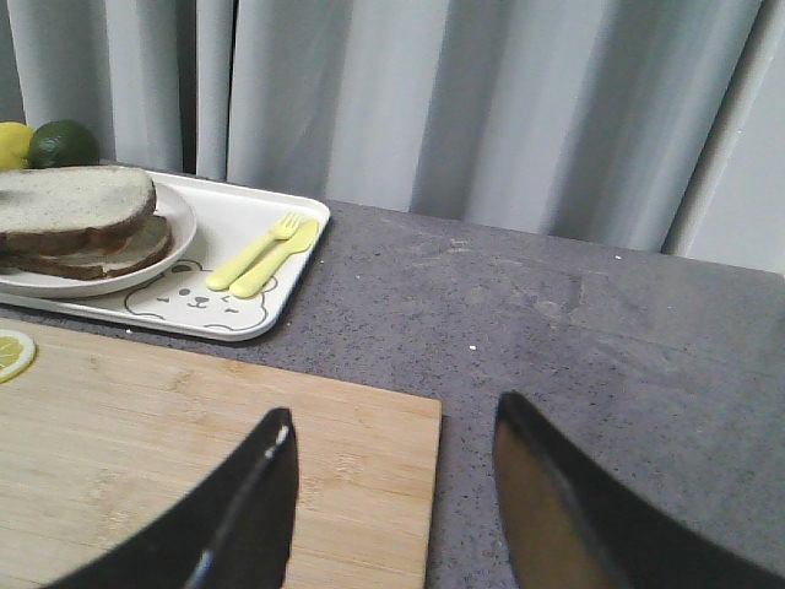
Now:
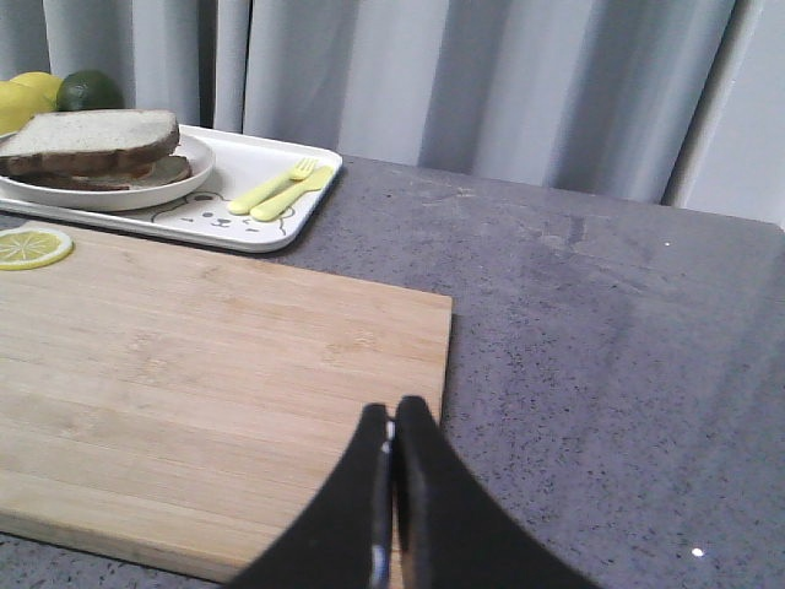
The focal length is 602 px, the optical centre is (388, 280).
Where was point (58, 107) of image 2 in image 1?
[27, 164]
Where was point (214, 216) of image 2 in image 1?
[191, 294]
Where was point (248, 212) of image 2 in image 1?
[228, 288]
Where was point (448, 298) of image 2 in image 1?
[437, 403]
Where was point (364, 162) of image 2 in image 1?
[354, 209]
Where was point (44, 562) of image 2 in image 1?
out of view
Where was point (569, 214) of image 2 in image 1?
[567, 270]
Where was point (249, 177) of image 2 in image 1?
[233, 234]
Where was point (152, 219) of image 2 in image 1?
[125, 301]
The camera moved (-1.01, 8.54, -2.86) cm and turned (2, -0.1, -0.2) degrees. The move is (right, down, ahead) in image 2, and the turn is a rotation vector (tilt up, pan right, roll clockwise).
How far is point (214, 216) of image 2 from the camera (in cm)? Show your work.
Same point in image 1: (191, 294)
Lens distortion: small
With the camera's turn undone = (191, 294) rotated by (-2, 0.1, 0.2) degrees = (192, 314)
Shift in y = 314 - 216 = 98 px
Pixels from centre = 314 - 280 = 34 px
Depth = (focal length · move down - pixels from centre · move ahead) / shift = (602 · 8.54 - 34 · (-2.86)) / 98 = (5141.08 - (-97.24)) / 98 = 5238.32 / 98 = 53.5 cm
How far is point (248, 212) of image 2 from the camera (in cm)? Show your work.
Same point in image 1: (228, 288)
Lens distortion: small
With the camera's turn undone = (228, 288) rotated by (-2, 0.1, 0.2) degrees = (229, 308)
Shift in y = 308 - 212 = 96 px
Pixels from centre = 308 - 280 = 28 px
Depth = (focal length · move down - pixels from centre · move ahead) / shift = (602 · 8.54 - 28 · (-2.86)) / 96 = (5141.08 - (-80.08)) / 96 = 5221.16 / 96 = 54.4 cm
